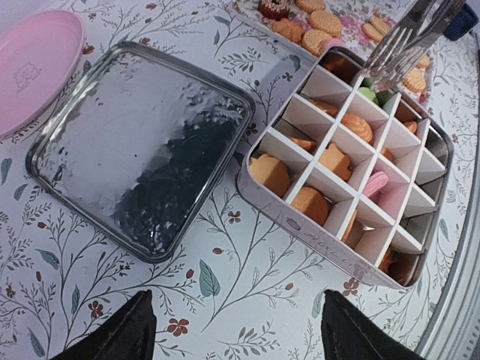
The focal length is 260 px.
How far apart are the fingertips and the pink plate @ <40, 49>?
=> Estimated at 14.8 in.
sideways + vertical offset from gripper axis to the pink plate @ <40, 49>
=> The sideways and vertical offset from the gripper's axis to the pink plate @ <40, 49> is 10.4 in left and 5.4 in up.
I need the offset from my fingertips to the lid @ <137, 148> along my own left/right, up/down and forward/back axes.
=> Travel 3.7 in left, 0.6 in up and 6.0 in forward.
